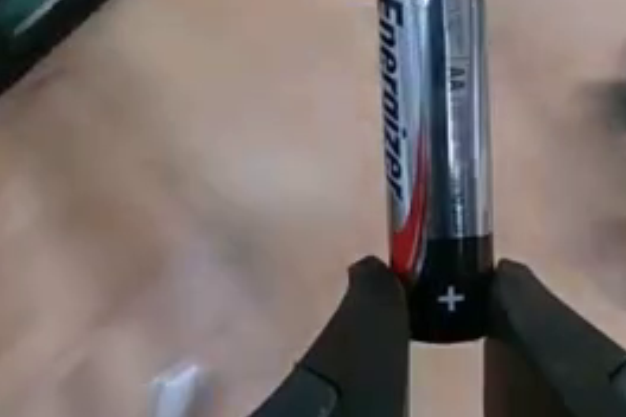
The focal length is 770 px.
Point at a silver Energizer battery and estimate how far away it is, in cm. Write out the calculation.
Location: (437, 143)
Opposite edges: (385, 152), (489, 149)
Size in pixels = √((489 − 385)² + (152 − 149)²) = 104 px
True size ≈ 1.3 cm
Depth = focal length × true size ÷ size in pixels = 770 × 1.3 ÷ 104 = 9.6 cm
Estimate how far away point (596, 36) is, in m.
0.316
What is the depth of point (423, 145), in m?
0.097
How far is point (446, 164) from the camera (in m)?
0.098
